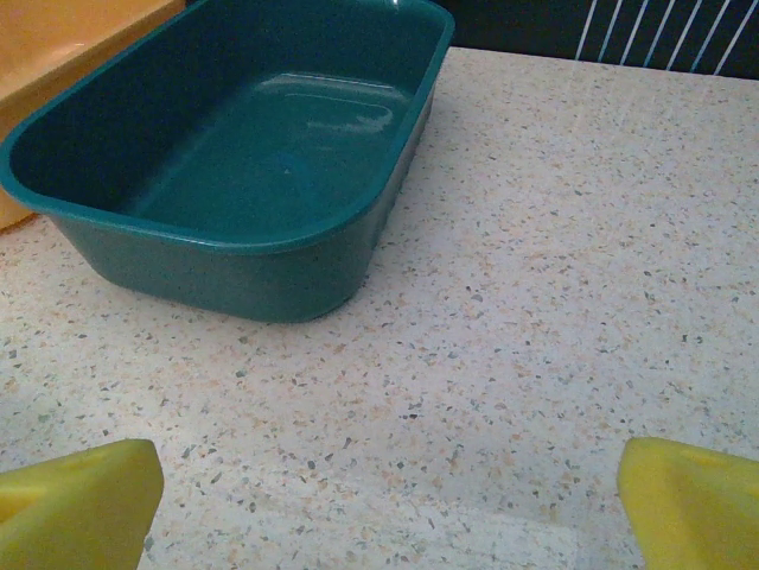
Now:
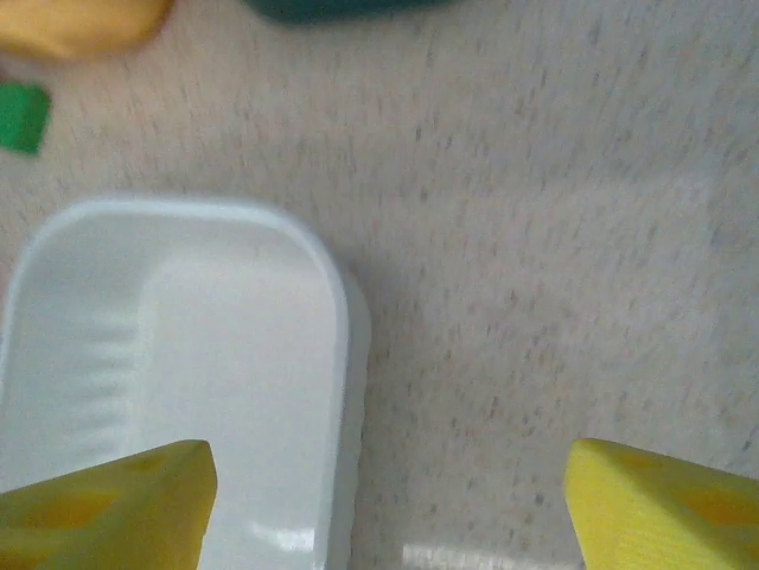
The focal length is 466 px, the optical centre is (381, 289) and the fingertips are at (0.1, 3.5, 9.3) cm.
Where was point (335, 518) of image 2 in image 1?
out of view
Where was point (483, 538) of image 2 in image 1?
out of view
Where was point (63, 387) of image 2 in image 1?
out of view
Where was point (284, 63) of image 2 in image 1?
[95, 314]
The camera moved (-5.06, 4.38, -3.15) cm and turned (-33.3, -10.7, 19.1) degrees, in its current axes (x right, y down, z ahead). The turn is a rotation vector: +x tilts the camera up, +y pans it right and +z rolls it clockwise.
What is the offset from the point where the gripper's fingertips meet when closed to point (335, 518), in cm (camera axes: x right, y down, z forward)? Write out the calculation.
Same point in image 1: out of view, so can't triangulate
Depth by eye ≈ 18.1 cm
Right of the camera = (x - centre x) × depth / focal length = (335 - 381) × 18.1 / 466 = -1.8 cm
Down from the camera = (y - centre y) × depth / focal length = (518 - 289) × 18.1 / 466 = 8.9 cm
Offset = (right, down, depth) - fingertips = (-1.8, 8.9, 18.1) - (0.1, 3.5, 9.3) = (-1.9, 5.4, 8.8) cm
Would the fingertips close on that exact spot? no
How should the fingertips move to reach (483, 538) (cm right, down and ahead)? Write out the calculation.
Same point in image 1: out of view, so can't triangulate
Depth by eye ≈ 20.3 cm
Right of the camera = (x - centre x) × depth / focal length = (483 - 381) × 20.3 / 466 = 4.4 cm
Down from the camera = (y - centre y) × depth / focal length = (538 - 289) × 20.3 / 466 = 10.8 cm
Offset = (right, down, depth) - fingertips = (4.4, 10.8, 20.3) - (0.1, 3.5, 9.3) = (4.3, 7.3, 11.0) cm
Would the fingertips close on that exact spot? no
